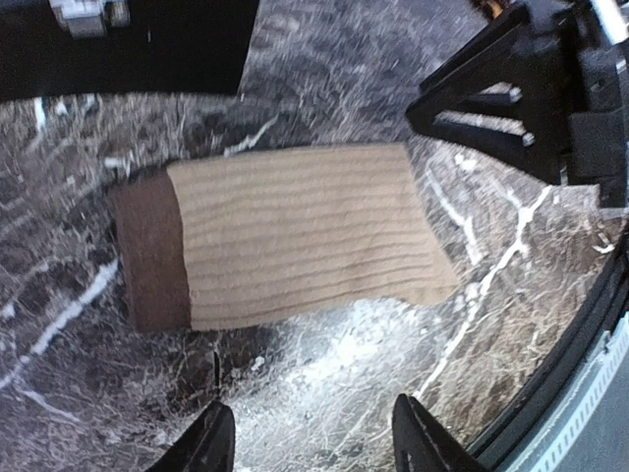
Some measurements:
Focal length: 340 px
[request] Is the bare marble left or right of the gripper, and by how much?
A) right: 10 centimeters
B) left: 10 centimeters
[reply] B)
[request] How far above or below the gripper's pointing line does the bare marble sit in the in-hand camera?
A) down: 4 centimeters
B) up: 4 centimeters
[reply] A)
[request] Would the bare marble remain out ahead of the end effector after it moves 5 centimeters forward?
A) No
B) Yes
[reply] A)
